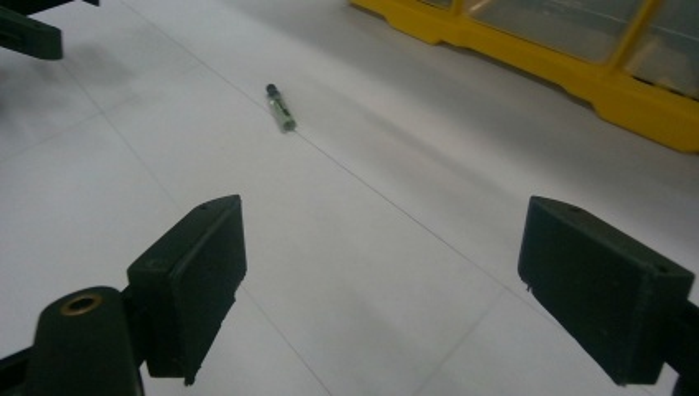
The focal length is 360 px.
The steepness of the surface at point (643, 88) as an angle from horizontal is 8 deg.
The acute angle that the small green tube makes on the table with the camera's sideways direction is 65 deg.
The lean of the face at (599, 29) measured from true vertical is 9 deg.
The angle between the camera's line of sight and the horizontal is 53 deg.
